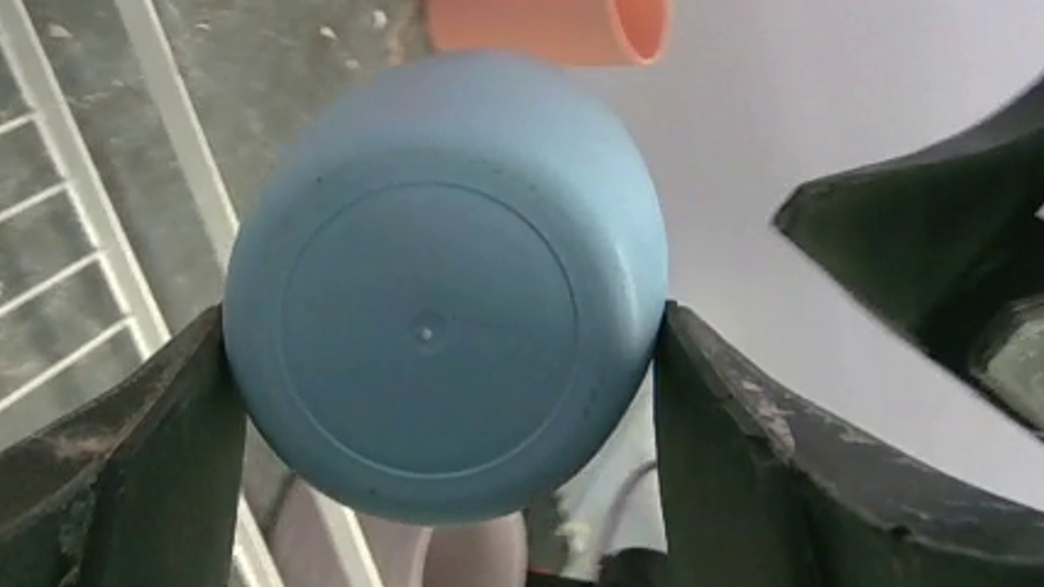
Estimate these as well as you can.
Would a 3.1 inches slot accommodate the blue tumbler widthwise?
yes

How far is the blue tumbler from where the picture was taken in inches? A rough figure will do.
4

